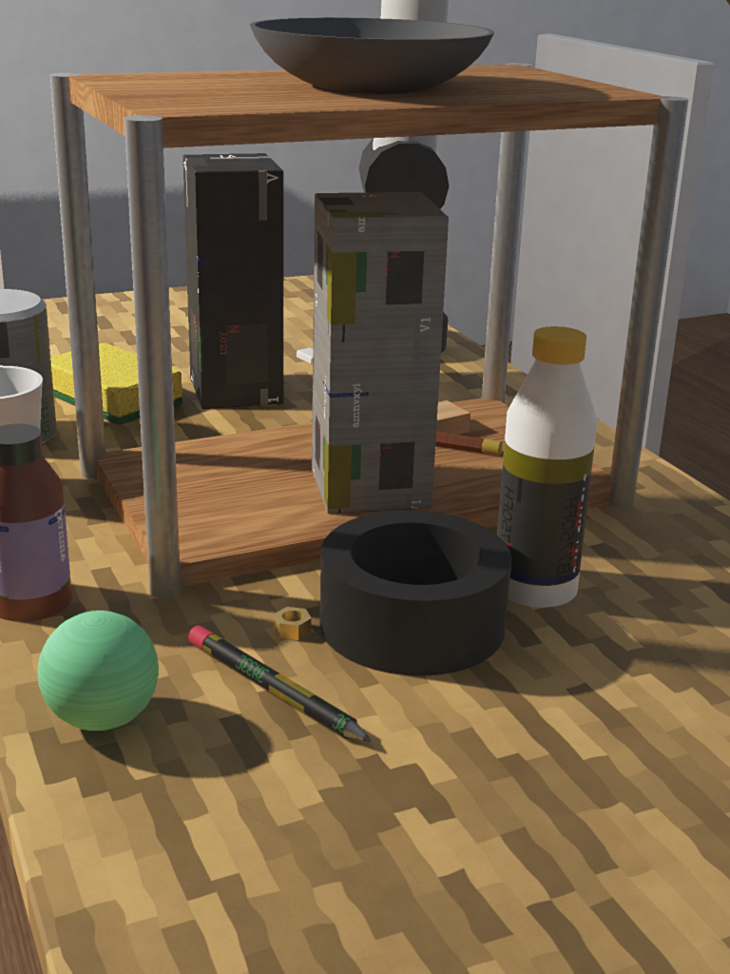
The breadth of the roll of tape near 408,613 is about 0.106 meters.
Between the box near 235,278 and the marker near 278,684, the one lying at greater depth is the box.
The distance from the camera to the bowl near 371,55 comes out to 0.703 meters.
